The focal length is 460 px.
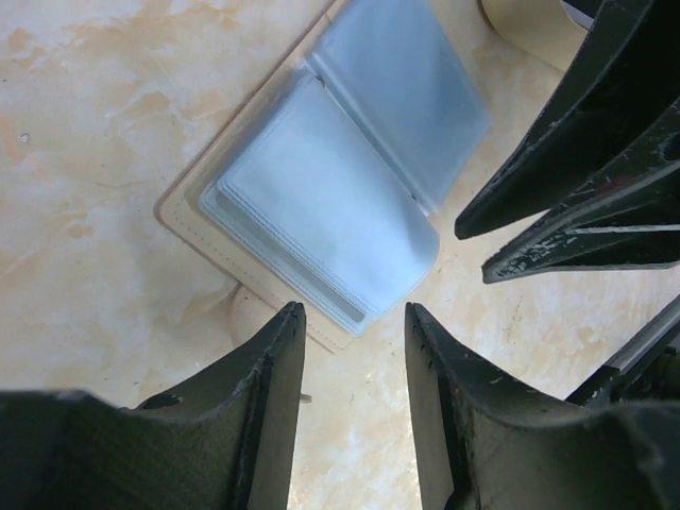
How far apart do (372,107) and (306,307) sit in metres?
0.089

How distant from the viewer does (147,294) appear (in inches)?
6.18

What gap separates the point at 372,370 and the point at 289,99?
0.434 feet

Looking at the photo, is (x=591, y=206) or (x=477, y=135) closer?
(x=591, y=206)

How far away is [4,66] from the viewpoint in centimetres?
12.6

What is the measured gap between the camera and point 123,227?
150 millimetres

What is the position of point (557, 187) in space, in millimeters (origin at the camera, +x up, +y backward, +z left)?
(29, -193, -93)

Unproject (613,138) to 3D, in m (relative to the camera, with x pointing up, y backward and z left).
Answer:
(0.046, -0.178, -0.109)

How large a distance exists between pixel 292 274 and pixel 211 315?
0.113 ft

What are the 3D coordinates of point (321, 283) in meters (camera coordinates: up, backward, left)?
(-0.011, -0.189, 0.008)

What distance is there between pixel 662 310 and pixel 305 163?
478mm

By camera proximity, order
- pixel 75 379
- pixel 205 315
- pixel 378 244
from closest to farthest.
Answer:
pixel 75 379
pixel 205 315
pixel 378 244

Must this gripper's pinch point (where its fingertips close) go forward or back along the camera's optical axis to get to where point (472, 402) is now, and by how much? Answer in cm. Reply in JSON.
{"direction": "back", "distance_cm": 7.8}

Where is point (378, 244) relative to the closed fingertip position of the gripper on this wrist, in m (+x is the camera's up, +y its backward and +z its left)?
(0.024, -0.045, -0.012)

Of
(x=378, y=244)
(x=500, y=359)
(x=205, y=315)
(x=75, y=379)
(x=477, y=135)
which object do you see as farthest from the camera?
(x=500, y=359)

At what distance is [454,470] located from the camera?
0.073m

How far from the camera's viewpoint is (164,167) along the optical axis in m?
0.155

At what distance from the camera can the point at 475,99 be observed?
226 mm

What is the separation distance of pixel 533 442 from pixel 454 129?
0.648 ft

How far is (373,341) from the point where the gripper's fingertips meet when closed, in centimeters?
7.8

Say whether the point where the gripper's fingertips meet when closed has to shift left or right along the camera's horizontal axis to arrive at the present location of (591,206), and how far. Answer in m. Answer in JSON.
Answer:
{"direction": "right", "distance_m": 0.082}

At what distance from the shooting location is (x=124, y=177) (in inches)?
5.83

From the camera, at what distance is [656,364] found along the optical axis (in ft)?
1.455

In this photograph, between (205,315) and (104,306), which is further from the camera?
(205,315)

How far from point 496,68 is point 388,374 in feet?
0.582

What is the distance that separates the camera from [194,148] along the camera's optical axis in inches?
6.30

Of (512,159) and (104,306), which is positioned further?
(512,159)
